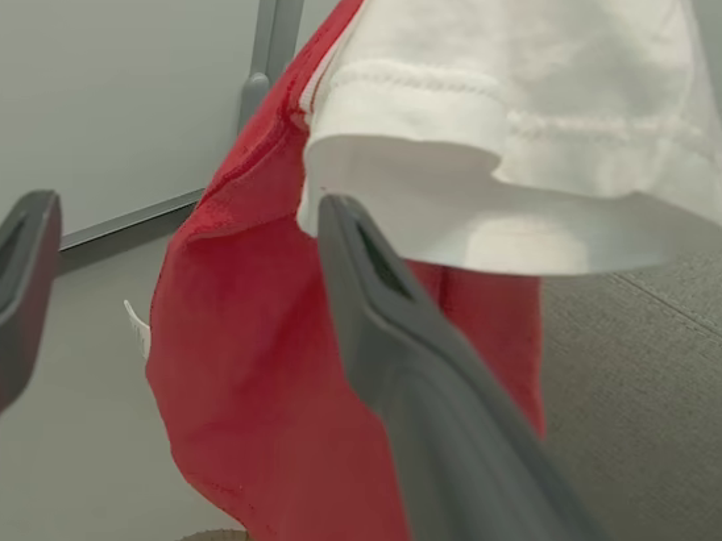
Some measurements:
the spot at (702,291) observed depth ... 0.455 m.
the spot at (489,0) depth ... 0.145 m.
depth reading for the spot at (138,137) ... 0.719 m.
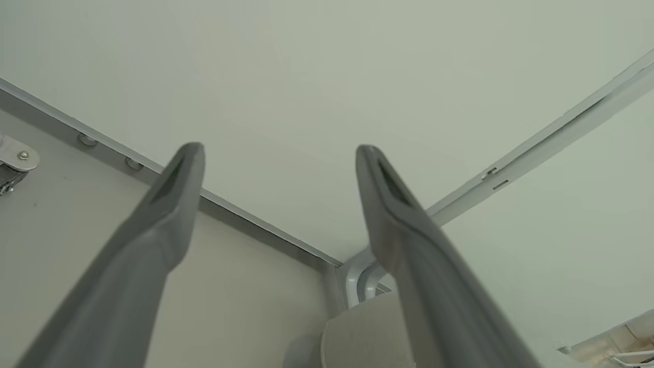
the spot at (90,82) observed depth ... 0.551 m.
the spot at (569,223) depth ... 1.030 m.
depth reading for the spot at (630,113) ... 0.809 m.
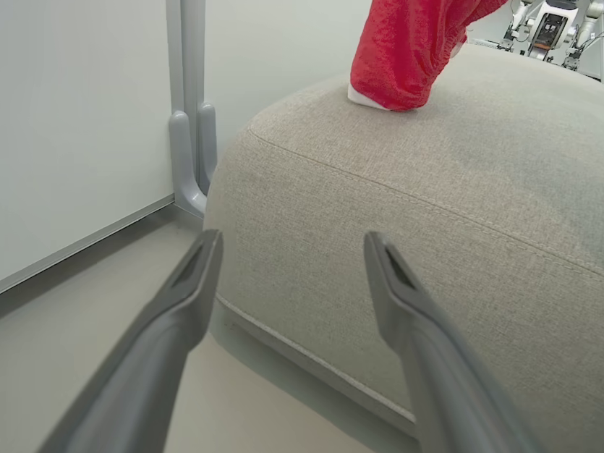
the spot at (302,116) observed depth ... 0.369 m.
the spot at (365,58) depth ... 0.334 m.
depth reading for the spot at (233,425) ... 0.433 m.
